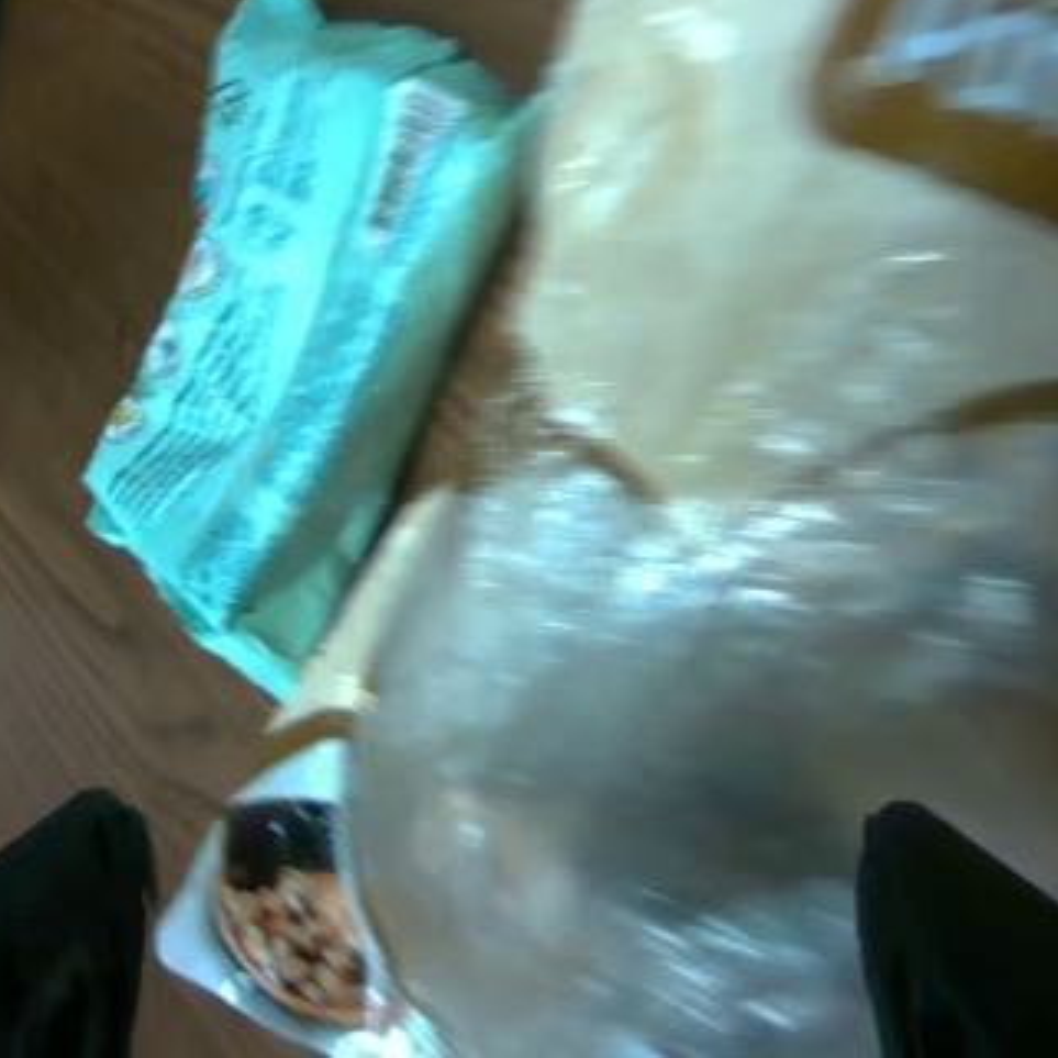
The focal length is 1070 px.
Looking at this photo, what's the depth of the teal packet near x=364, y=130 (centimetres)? 19.0
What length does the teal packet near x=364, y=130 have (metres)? 0.122
